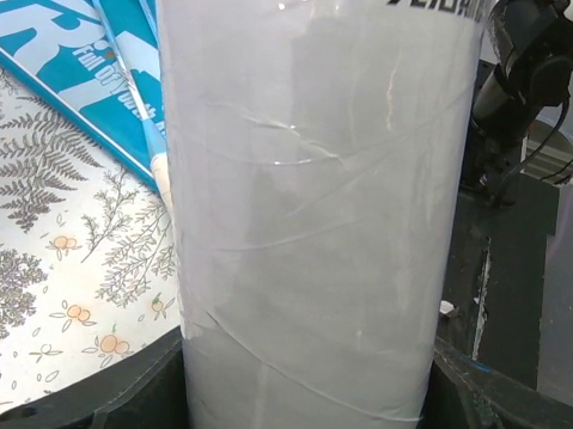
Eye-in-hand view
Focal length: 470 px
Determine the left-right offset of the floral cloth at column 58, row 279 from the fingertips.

left by 188 millimeters

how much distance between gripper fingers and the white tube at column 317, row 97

around 91 millimeters

